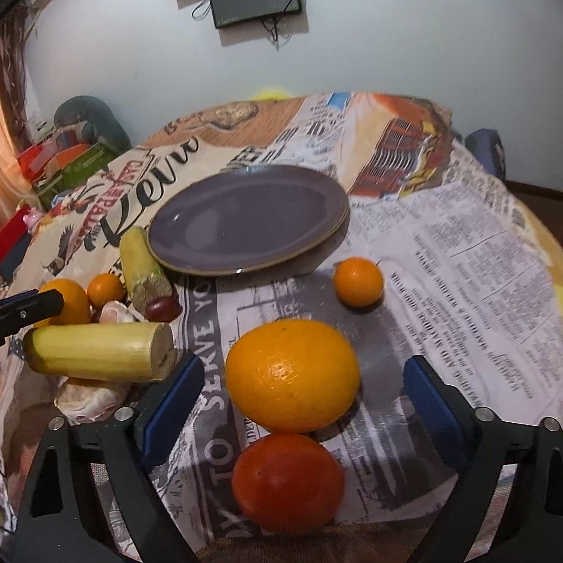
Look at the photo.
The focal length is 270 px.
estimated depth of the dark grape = 0.181 m
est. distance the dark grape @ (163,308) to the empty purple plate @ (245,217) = 0.124 m
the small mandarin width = 0.033 m
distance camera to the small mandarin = 0.168 m
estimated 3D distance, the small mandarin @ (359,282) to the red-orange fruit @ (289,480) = 0.121 m
